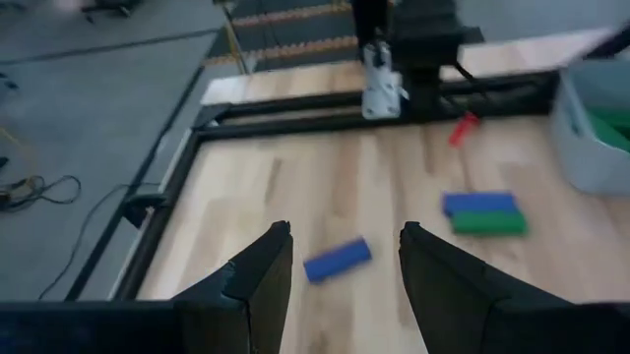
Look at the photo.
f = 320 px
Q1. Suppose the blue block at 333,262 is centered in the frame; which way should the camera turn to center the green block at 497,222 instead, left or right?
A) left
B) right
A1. B) right

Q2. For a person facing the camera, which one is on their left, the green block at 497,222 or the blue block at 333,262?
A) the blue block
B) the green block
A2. B) the green block

